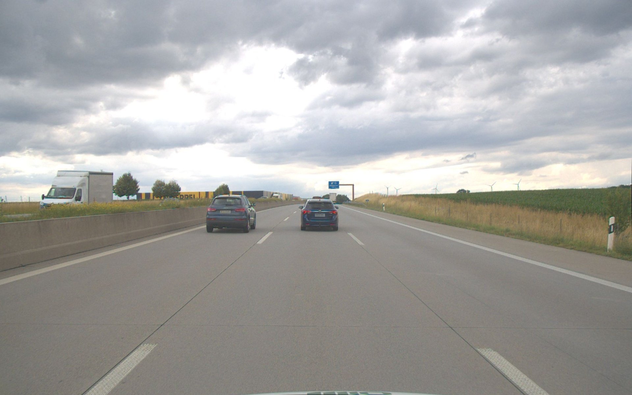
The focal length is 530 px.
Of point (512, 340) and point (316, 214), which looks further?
point (316, 214)

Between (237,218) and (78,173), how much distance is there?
23013 millimetres

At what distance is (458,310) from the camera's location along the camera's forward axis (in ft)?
24.0

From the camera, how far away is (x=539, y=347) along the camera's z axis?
5555mm

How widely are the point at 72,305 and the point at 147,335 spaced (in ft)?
7.02

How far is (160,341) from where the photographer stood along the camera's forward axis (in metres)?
5.62

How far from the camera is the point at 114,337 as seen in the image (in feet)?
18.8

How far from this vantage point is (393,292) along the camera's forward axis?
862cm

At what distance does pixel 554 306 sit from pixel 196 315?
16.4ft

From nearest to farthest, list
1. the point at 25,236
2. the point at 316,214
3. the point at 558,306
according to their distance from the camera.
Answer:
1. the point at 558,306
2. the point at 25,236
3. the point at 316,214

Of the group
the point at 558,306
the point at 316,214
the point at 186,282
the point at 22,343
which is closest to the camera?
the point at 22,343

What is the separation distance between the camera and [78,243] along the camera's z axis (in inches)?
554

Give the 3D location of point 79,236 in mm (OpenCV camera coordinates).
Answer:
(-6484, 1075, 14250)

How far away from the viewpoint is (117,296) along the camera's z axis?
26.5 feet

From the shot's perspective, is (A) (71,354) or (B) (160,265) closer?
(A) (71,354)

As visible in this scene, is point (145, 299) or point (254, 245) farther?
point (254, 245)

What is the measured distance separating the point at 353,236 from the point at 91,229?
9.83 m

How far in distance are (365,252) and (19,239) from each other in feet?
28.0

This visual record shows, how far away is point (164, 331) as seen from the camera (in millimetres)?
6054

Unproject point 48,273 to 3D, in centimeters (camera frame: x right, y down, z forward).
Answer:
(-532, 147, 1037)

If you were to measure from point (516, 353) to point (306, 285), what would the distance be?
4.44 m

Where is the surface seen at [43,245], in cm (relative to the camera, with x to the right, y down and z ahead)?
(-645, 114, 1235)

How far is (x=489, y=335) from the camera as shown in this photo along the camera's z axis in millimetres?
5964
